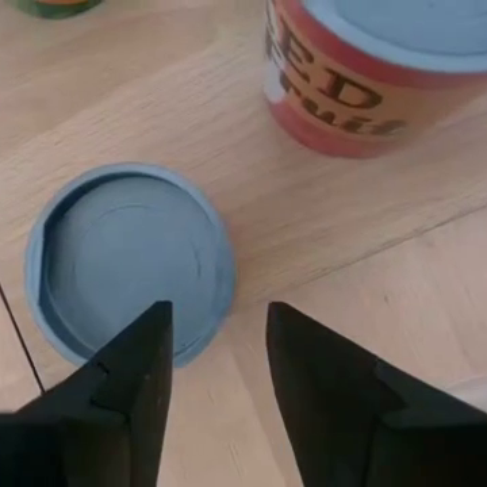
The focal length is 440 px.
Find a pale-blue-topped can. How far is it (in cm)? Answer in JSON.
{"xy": [131, 264], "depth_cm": 12.9}
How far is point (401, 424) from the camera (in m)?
0.06
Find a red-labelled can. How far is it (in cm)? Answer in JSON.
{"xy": [417, 68], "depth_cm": 7.0}
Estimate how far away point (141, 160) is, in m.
0.16
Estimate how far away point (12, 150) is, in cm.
17.2
